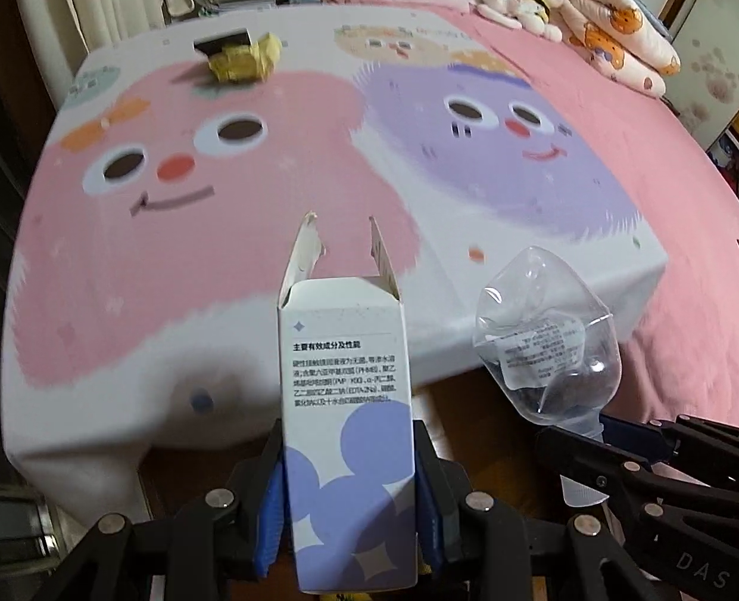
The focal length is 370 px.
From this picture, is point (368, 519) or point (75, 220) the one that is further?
point (75, 220)

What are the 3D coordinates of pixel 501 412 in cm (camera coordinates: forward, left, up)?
(91.0, -35.9, -29.3)

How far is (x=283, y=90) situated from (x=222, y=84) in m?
0.072

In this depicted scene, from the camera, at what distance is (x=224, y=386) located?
0.193 meters

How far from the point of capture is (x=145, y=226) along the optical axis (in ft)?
0.767

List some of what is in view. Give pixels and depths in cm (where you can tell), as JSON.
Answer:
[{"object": "opened carton", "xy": [346, 413], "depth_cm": 9.3}, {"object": "bed", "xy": [703, 234]}]

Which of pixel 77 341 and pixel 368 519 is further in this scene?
pixel 77 341

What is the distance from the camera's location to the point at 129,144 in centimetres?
27.4

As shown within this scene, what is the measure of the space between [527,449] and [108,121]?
109.9cm

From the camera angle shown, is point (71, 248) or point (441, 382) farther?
point (441, 382)

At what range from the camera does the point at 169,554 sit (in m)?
0.051

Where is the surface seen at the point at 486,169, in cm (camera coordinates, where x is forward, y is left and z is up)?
(32.2, -11.2, 12.6)

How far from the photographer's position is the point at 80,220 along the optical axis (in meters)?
0.228

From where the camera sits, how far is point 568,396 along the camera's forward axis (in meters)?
0.141

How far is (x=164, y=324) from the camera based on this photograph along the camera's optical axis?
202 mm

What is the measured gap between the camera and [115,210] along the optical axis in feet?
0.776

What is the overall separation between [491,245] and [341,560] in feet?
0.814

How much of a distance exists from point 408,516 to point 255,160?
0.921 ft
